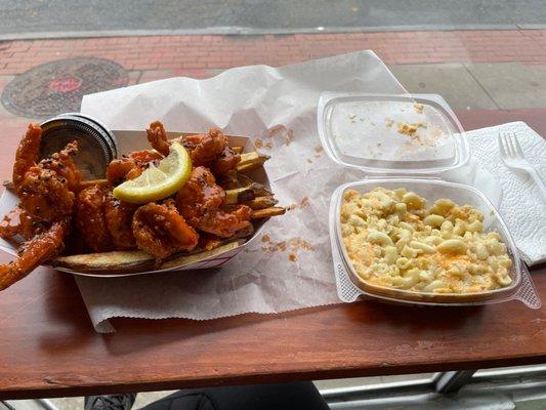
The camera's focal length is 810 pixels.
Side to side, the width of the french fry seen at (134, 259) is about 1.4 cm.
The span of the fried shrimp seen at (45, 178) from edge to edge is 4.3 cm.
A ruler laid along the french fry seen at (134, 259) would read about 12.7 cm.
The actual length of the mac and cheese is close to 12.4 cm.
